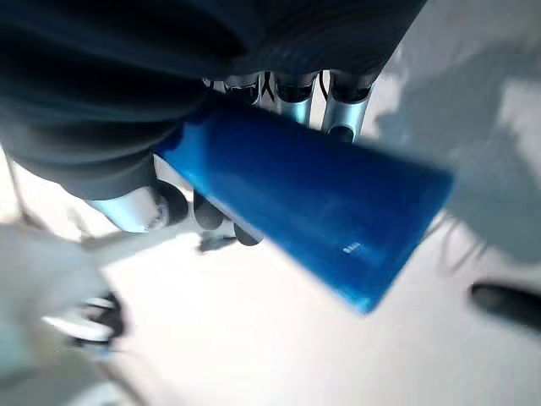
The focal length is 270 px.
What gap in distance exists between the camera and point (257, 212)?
0.081 m

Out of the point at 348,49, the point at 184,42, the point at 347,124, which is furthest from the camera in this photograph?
the point at 347,124

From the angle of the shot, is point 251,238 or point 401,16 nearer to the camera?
point 401,16

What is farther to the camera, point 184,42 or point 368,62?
point 368,62

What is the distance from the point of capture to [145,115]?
62 millimetres

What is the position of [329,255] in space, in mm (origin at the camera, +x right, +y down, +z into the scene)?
(18, 10, 68)

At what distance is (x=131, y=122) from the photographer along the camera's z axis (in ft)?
0.207

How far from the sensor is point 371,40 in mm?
75

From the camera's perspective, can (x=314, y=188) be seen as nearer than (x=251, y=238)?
Yes

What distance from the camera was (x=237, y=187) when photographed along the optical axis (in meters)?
0.084

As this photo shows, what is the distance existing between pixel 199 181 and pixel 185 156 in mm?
11

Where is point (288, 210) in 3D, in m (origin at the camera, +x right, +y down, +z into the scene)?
(0.009, -0.002, 0.075)

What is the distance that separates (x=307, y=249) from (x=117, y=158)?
0.182 feet

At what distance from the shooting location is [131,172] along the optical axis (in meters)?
0.078

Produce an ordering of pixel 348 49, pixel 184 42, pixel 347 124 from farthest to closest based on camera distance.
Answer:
pixel 347 124
pixel 348 49
pixel 184 42

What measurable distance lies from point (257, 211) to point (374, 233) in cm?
3.3

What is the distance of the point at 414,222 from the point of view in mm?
64

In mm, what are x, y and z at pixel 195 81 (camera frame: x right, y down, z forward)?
(-16, -34, 69)

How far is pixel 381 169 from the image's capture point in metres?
0.071

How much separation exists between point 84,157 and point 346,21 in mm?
72

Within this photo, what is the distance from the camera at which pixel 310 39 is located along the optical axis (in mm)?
70

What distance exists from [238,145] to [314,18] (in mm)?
38

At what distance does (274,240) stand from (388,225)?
0.031m
